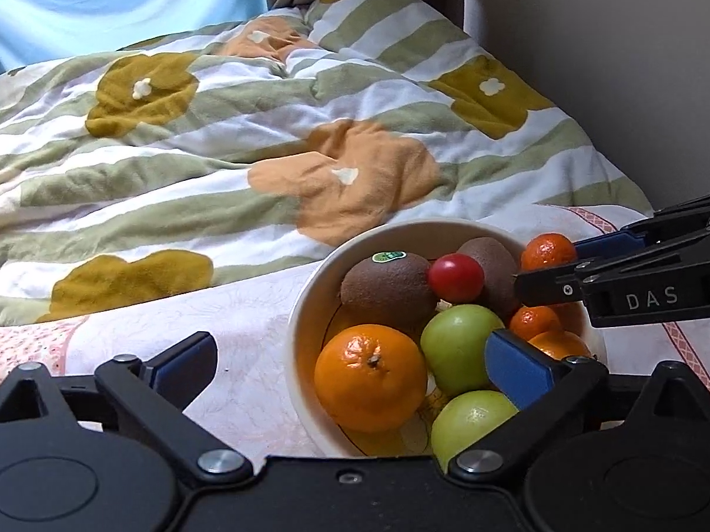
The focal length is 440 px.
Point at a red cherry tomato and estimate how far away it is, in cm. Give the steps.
Location: (456, 278)
Edge pixels: (437, 258), (476, 297)
Size in the image = √((476 - 437)² + (297 - 258)²) = 55 px
Physical size ≈ 3.3 cm
Depth = focal length · physical size / size in the image = 440 · 3.3 / 55 = 26.4 cm
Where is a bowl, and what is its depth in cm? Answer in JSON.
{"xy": [316, 317], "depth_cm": 27.3}
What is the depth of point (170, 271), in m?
0.541
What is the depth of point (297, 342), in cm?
25.1
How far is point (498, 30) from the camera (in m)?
1.133
